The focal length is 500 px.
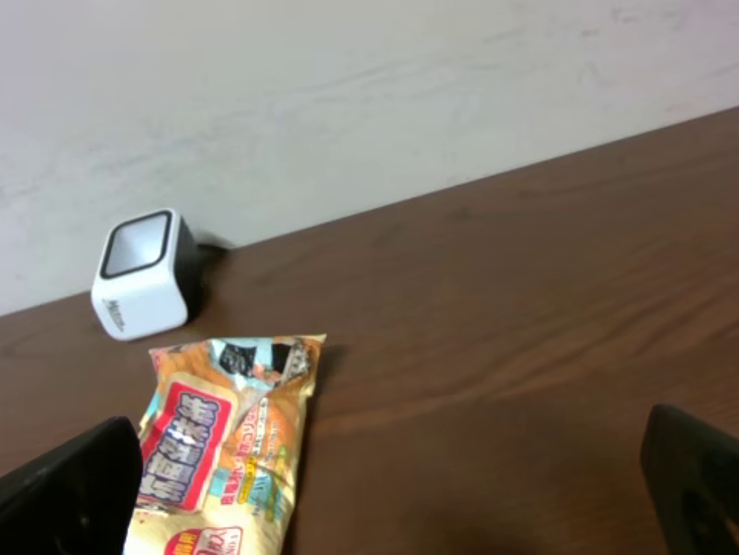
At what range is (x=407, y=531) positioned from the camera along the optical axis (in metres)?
0.252

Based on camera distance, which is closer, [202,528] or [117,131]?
[202,528]

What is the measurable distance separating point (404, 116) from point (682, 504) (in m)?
0.517

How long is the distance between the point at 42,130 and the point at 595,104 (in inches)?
24.04

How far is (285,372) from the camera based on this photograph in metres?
0.335

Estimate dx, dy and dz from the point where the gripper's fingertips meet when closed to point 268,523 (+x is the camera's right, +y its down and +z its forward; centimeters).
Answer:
(-5.3, 9.2, 16.2)

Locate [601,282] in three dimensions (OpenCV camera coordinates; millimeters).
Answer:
(173, 4, 368)

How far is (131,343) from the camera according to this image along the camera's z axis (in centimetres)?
49.9

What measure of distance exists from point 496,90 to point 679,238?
25.6 centimetres

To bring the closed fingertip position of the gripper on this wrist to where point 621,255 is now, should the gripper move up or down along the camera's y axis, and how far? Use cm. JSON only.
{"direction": "up", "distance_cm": 5.2}

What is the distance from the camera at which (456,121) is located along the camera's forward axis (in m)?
0.556

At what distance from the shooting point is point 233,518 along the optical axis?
0.254 meters

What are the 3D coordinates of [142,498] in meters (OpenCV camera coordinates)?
(-0.116, 0.113, 0.256)

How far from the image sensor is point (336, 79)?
53.0 centimetres

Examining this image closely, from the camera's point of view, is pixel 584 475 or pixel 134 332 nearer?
pixel 584 475

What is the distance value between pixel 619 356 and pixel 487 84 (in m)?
0.349

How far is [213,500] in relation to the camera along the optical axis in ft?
0.867

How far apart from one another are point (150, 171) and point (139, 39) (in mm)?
139

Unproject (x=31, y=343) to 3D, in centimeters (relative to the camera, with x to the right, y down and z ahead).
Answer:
(-37.5, 7.3, 56.0)

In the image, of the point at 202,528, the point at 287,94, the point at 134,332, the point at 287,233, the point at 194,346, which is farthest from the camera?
the point at 287,233

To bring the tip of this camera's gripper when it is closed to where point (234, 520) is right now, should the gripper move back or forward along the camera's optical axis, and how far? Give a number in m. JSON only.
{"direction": "forward", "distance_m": 0.158}

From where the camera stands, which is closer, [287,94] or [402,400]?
[402,400]

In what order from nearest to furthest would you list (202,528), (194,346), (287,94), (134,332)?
(202,528) → (194,346) → (134,332) → (287,94)

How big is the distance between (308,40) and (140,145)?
0.721 ft

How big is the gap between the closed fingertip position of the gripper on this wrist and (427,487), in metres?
0.193

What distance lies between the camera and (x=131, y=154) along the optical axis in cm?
56.3

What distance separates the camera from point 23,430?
0.425 metres
